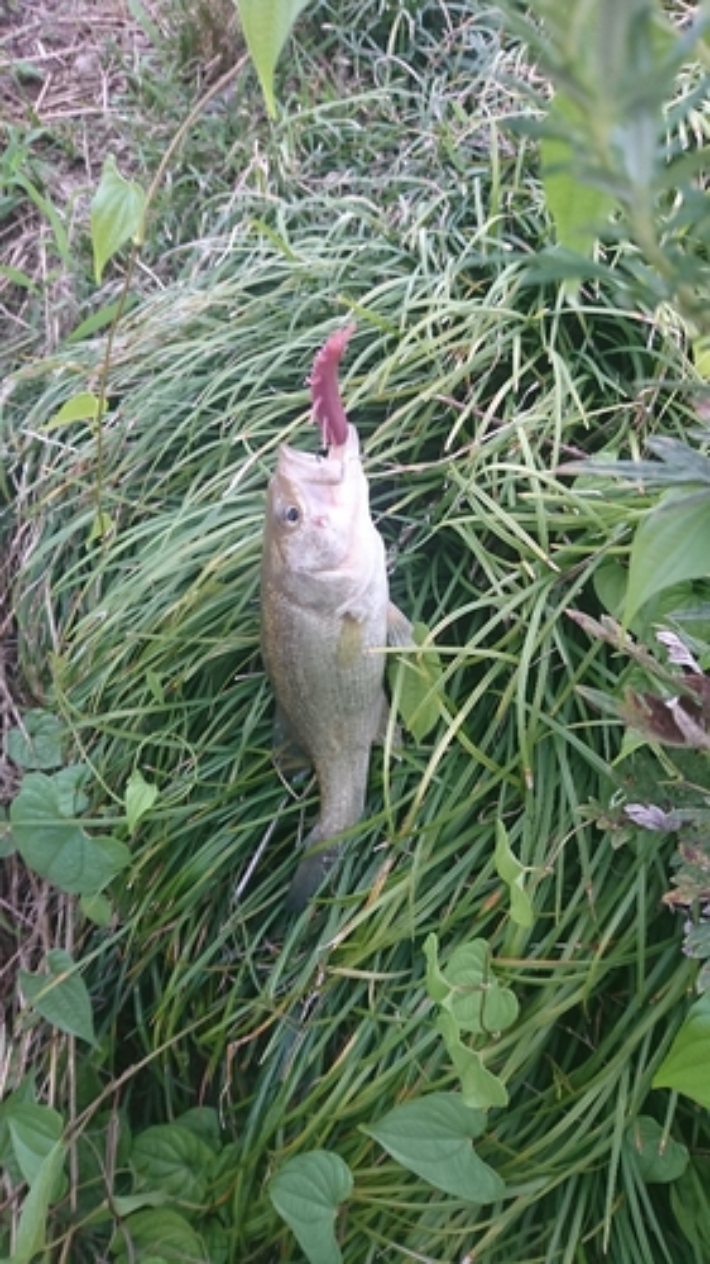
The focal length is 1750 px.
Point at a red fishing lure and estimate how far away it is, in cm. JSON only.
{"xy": [329, 388], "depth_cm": 115.9}
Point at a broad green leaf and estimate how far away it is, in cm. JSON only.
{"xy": [569, 183], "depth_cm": 66.9}
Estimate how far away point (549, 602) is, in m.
1.193
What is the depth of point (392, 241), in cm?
148.8
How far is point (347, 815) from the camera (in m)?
1.196
